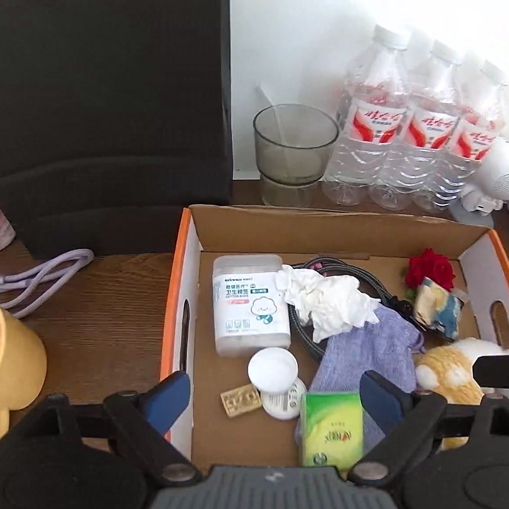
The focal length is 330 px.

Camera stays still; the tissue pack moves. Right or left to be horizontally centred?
Left.
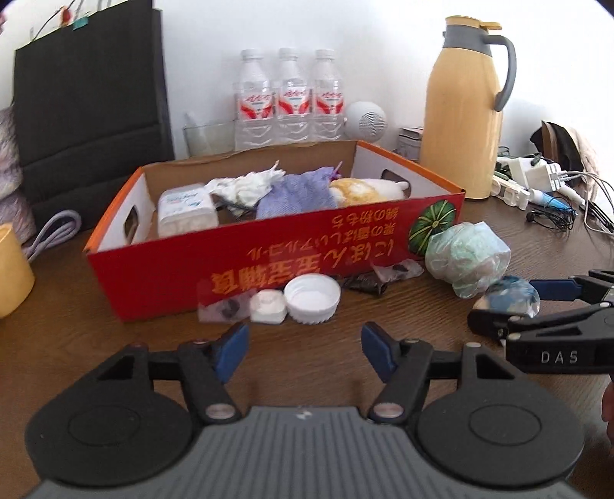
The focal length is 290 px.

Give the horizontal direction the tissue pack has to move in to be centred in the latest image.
Right.
